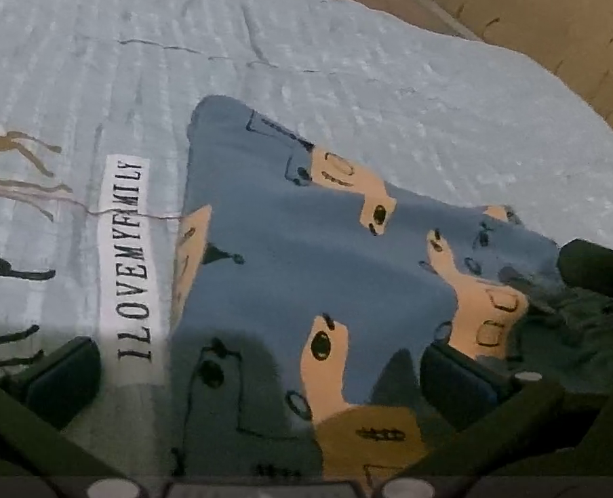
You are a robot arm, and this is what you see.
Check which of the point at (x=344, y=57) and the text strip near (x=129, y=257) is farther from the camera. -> The point at (x=344, y=57).
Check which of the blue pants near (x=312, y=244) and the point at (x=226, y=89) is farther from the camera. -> The point at (x=226, y=89).
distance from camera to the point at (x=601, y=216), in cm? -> 42.4 cm.
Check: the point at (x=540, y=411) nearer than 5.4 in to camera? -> Yes.
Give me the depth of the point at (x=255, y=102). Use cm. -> 34.0 cm.
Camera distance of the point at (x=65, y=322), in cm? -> 15.0 cm.
